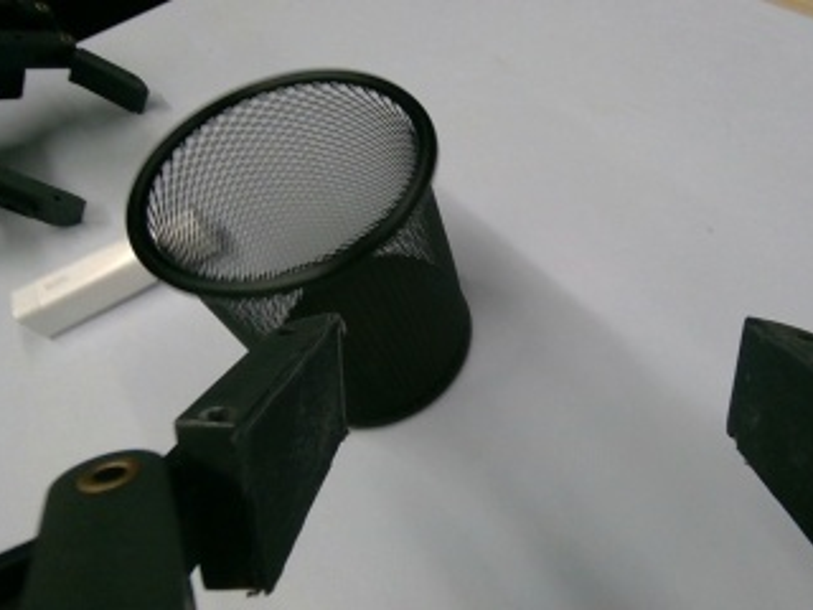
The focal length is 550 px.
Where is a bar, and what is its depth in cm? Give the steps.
Location: (80, 288)
Edges: (67, 264), (93, 316)
Size in the image = √((93 - 67)² + (316 - 264)²) = 58 px
Actual size ≈ 2.6 cm
Depth = focal length · actual size / size in the image = 550 · 2.6 / 58 = 24.7 cm
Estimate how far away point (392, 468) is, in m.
0.207
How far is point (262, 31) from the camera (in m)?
0.380
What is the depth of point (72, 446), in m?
0.228
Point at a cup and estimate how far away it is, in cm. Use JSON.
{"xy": [364, 316], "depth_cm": 15.9}
